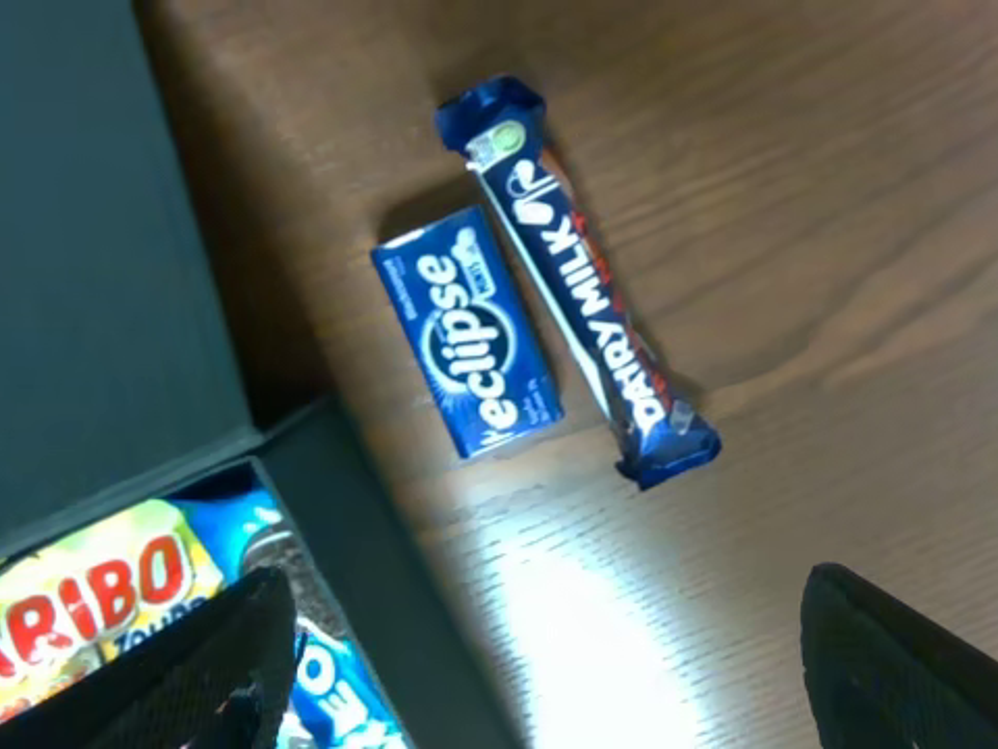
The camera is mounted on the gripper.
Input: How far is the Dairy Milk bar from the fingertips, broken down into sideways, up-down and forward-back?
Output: right by 1.3 centimeters; up by 0.5 centimeters; forward by 13.4 centimeters
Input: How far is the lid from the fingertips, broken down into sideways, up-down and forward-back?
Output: left by 14.7 centimeters; up by 2.9 centimeters; forward by 11.7 centimeters
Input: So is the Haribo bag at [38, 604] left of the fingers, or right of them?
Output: left
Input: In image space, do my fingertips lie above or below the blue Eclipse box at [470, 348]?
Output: below
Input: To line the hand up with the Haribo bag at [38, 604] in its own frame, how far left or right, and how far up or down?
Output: left by 17.6 centimeters; down by 10.0 centimeters
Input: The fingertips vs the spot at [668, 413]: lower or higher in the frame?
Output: lower
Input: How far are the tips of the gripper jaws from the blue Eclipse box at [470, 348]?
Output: 13.7 centimeters
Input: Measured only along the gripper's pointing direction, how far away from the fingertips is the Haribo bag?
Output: 10.6 centimeters
